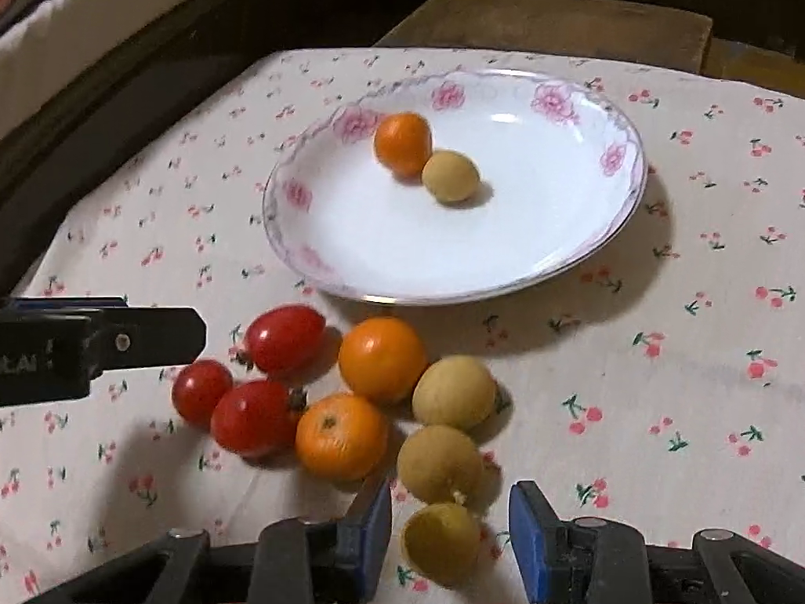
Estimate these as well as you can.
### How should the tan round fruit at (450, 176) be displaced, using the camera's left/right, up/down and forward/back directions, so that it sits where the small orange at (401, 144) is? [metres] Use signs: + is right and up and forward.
[-0.025, +0.022, +0.013]

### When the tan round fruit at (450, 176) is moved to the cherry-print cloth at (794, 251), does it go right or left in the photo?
right

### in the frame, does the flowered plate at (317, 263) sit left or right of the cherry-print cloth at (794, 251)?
left

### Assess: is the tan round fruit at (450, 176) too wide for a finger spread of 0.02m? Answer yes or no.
Yes

